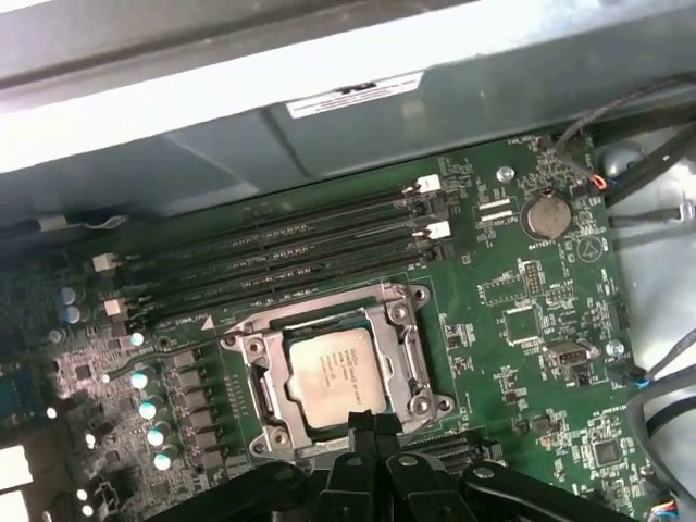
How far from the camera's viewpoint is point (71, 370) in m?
0.214

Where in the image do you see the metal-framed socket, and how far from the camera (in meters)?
(405, 346), 0.207 meters

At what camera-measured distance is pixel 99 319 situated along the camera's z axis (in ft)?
0.695

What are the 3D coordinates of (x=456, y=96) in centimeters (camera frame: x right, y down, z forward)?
(3.0, -4.7, 11.7)

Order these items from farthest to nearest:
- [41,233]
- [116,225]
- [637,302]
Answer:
[637,302] → [116,225] → [41,233]

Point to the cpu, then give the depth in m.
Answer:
[328, 375], 0.205 m

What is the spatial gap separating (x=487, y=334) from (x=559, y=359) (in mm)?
34

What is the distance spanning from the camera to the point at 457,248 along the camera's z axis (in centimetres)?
21.0

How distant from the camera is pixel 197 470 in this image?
0.713 feet

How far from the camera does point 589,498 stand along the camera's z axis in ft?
0.719

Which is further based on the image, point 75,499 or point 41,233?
point 75,499

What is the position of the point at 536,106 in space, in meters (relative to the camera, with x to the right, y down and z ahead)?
(0.069, -0.059, 0.156)

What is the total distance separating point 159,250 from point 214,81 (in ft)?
0.561

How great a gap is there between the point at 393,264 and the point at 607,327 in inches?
4.45

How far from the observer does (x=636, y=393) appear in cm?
19.6

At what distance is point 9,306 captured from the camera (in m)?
0.211

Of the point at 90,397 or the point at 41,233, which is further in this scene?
the point at 90,397

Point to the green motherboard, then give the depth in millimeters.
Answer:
[522,327], 213 millimeters

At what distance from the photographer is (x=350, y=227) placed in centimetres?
20.5
